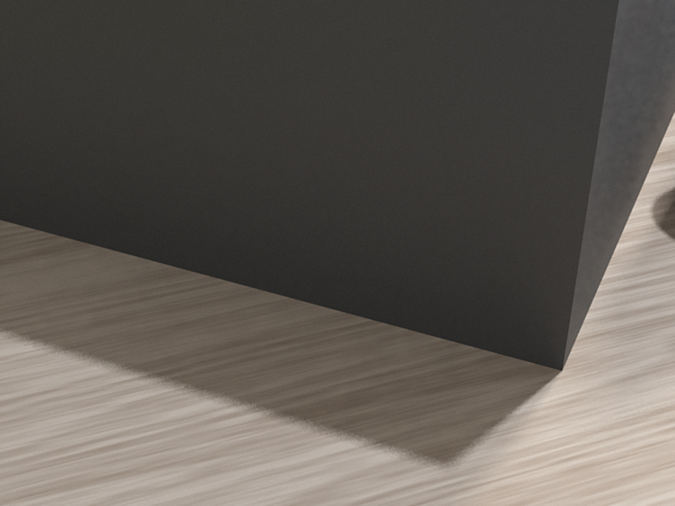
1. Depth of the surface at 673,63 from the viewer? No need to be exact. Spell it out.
Seventy-two centimetres.
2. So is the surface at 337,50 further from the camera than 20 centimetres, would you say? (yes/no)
Yes.
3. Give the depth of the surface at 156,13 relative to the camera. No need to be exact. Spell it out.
Fifty-seven centimetres.
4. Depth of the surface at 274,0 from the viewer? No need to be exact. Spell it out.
Fifty-four centimetres.
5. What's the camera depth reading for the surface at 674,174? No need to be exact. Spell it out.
Seventy-three centimetres.
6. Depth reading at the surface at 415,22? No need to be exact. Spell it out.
Fifty-two centimetres.
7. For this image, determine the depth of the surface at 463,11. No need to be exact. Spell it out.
Fifty-one centimetres.
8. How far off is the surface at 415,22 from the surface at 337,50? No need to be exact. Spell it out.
Four centimetres.
